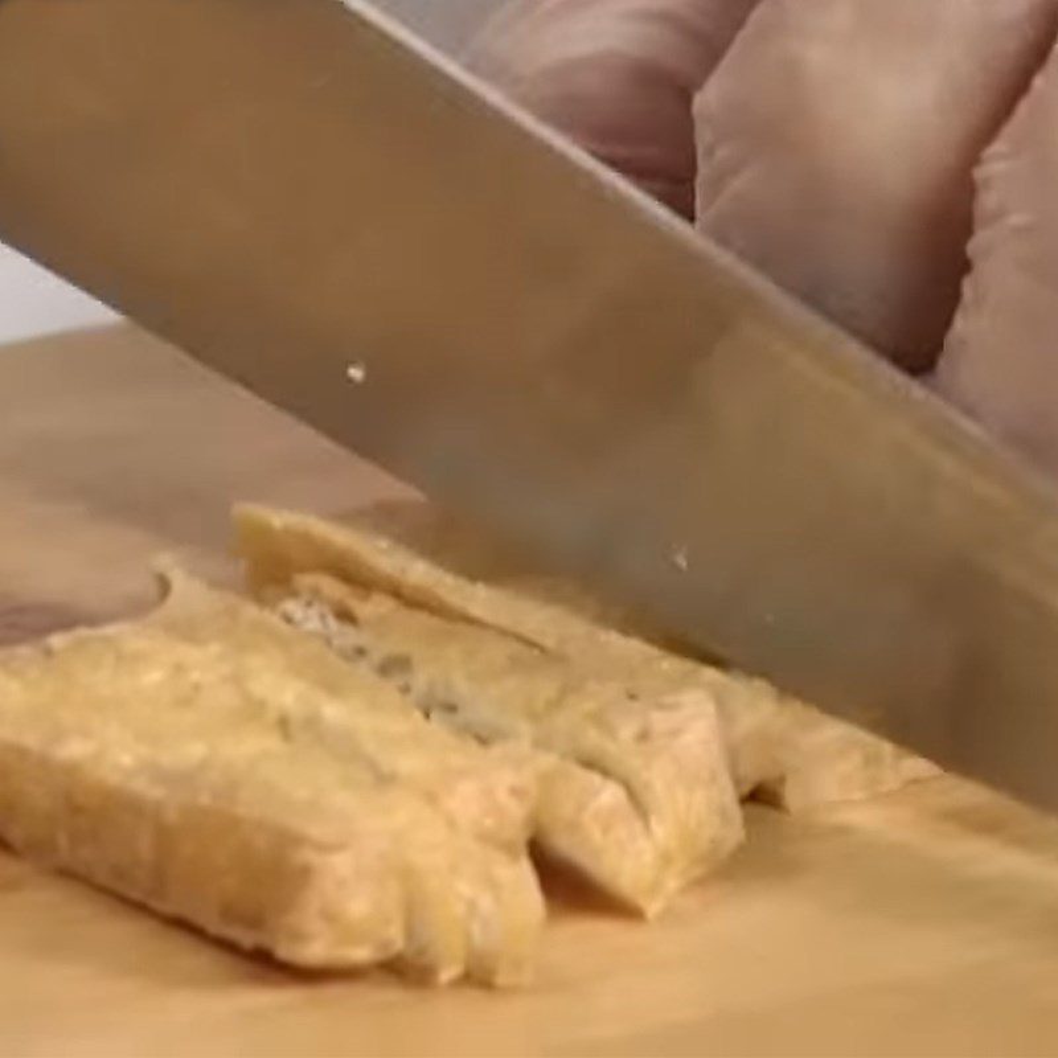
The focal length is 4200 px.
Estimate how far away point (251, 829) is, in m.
0.291
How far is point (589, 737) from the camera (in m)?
0.308
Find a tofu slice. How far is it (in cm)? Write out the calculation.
Pixel: (749, 706)
Edge pixels: (246, 505), (929, 775)
Apparent span = √((929 - 246)² + (775 - 505)²) = 734 px
Physical span ≈ 5.7 cm
Depth = focal length · physical span / apparent span = 4200 · 5.7 / 734 = 32.6 cm
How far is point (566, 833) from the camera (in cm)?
29.9
